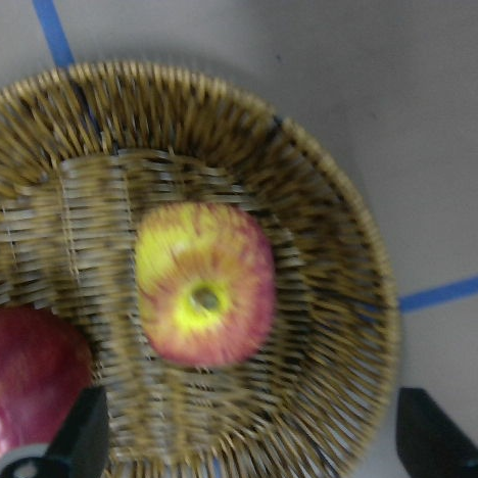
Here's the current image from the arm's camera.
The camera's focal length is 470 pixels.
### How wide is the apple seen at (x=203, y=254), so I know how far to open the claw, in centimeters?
5.4 cm.

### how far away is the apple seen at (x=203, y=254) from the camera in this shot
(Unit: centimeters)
18.1 cm.

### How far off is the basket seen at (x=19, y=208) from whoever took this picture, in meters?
0.244 m.

